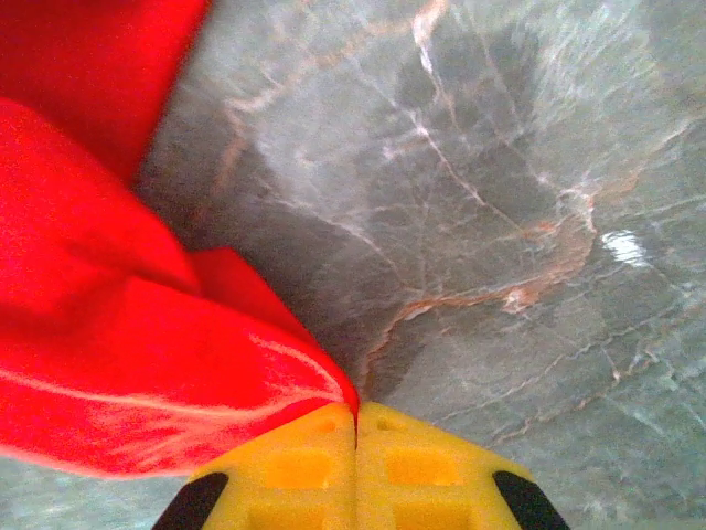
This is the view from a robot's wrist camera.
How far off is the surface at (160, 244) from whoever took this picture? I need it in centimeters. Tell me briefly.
Looking through the camera, the surface at (160, 244) is about 10.5 cm away.
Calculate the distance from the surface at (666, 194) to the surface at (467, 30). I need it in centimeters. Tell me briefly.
The distance of the surface at (666, 194) from the surface at (467, 30) is about 5.4 cm.
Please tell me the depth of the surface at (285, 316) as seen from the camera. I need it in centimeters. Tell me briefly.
The surface at (285, 316) has a depth from the camera of 10.9 cm.
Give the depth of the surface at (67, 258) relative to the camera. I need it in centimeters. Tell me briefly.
From where the picture was taken, the surface at (67, 258) is about 10.2 cm away.
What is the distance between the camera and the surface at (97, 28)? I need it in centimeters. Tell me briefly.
The range from the camera to the surface at (97, 28) is 9.9 cm.
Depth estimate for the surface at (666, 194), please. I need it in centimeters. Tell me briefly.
From where the picture was taken, the surface at (666, 194) is about 9.0 cm away.
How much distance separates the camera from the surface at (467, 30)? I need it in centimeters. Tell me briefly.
The camera is separated from the surface at (467, 30) by 8.8 cm.
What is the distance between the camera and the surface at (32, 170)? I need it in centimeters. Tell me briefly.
From where the picture was taken, the surface at (32, 170) is about 9.8 cm away.
